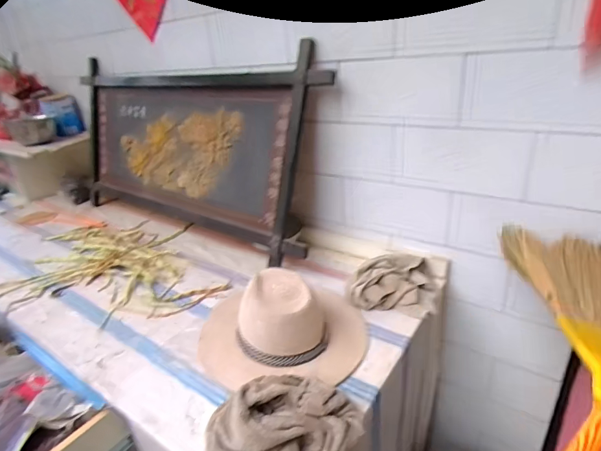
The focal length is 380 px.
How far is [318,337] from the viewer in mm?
728

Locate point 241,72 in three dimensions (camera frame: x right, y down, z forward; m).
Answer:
(-0.155, -0.400, 0.985)

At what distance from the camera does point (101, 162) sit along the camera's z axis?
1460 millimetres

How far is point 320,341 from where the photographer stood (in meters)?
0.73

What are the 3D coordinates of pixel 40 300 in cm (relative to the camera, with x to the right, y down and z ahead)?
(-65.9, 19.1, 95.2)

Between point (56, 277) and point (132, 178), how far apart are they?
1.689 ft

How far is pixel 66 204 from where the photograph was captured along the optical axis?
4.964ft

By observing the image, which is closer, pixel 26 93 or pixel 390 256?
pixel 390 256

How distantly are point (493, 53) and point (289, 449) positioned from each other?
73.5 cm

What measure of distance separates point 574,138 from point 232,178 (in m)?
0.82

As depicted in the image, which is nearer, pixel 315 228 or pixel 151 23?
pixel 315 228

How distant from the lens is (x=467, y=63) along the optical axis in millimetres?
708

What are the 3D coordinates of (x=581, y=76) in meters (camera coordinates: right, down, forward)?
(0.456, -0.243, 0.611)

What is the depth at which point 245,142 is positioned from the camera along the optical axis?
107.1cm

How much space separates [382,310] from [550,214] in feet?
1.24

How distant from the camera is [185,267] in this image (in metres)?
1.04

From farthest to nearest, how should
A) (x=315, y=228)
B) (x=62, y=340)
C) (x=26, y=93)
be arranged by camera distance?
(x=26, y=93)
(x=315, y=228)
(x=62, y=340)

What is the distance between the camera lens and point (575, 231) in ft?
2.32

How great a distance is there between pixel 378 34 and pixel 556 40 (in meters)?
0.32

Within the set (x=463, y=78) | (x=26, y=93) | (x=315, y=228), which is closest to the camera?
(x=463, y=78)

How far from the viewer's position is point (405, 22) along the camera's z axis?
0.74m

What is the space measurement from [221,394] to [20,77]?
164.0 cm
